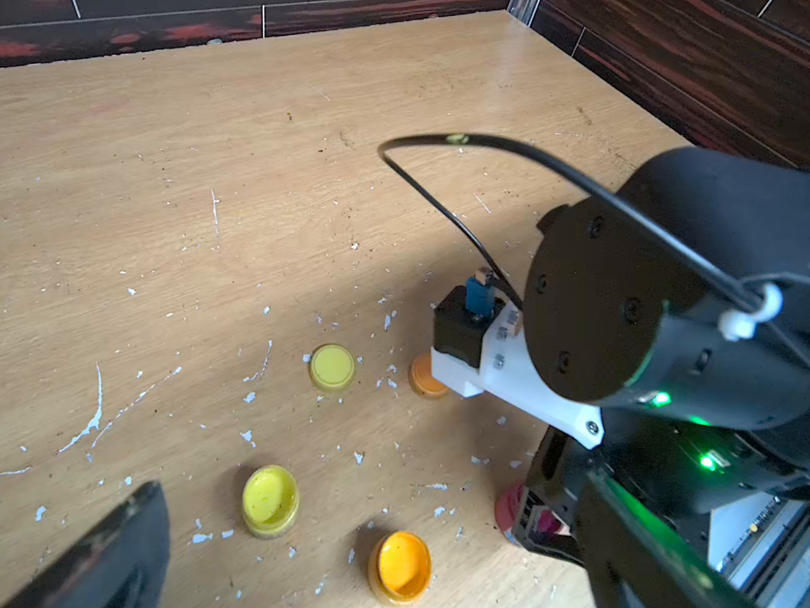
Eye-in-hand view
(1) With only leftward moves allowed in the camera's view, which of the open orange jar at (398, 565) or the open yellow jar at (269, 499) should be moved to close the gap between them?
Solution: the open orange jar
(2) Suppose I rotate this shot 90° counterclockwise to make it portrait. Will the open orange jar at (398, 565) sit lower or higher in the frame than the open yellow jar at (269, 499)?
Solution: higher
